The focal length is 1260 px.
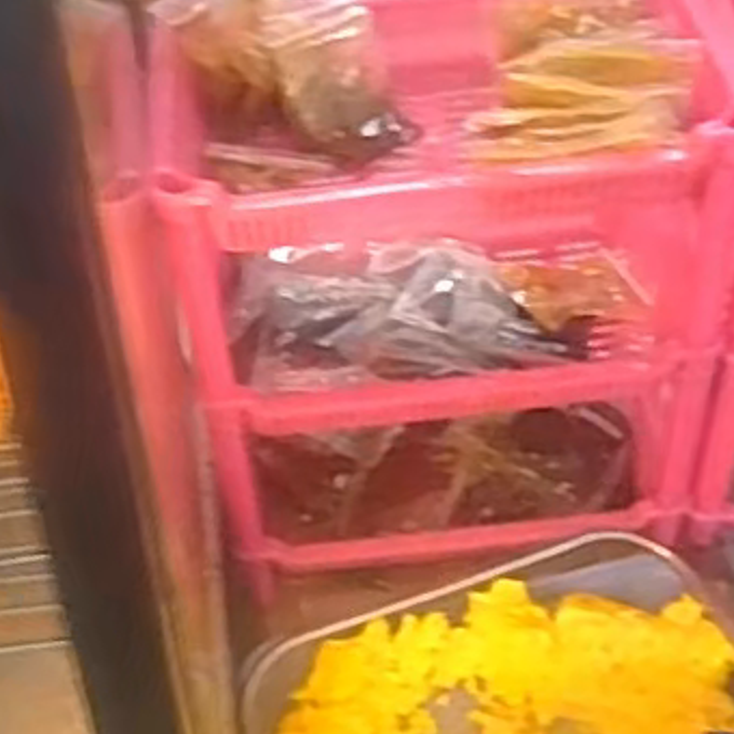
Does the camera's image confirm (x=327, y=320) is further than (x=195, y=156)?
Yes

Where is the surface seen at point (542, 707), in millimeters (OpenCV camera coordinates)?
(109, 211, 783)

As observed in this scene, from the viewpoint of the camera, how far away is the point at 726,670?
742 millimetres

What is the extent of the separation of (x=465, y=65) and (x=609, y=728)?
0.407 metres

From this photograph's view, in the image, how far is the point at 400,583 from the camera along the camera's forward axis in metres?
0.859

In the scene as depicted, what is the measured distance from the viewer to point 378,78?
722mm

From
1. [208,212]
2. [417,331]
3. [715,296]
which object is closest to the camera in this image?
[208,212]

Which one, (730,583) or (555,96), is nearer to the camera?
(555,96)

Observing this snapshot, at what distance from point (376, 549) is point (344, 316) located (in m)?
0.156

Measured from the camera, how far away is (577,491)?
0.841 m

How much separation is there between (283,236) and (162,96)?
0.320 feet

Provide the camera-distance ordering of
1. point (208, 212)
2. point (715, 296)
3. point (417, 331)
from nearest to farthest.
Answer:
point (208, 212) → point (715, 296) → point (417, 331)

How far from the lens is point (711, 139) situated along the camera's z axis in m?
0.613

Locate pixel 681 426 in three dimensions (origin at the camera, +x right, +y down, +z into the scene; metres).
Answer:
(0.190, 0.037, 0.778)

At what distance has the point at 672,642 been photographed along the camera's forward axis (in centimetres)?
75.7

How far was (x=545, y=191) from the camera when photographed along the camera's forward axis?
63.7 centimetres

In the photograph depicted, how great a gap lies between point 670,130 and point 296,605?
16.11 inches

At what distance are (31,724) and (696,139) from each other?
17.57 inches

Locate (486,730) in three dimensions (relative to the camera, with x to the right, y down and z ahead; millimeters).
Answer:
(73, 223, 769)

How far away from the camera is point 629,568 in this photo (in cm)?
81.8

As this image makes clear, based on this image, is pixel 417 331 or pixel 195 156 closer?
pixel 195 156

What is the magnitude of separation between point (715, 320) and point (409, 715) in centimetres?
30.1

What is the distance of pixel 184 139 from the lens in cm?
66.1
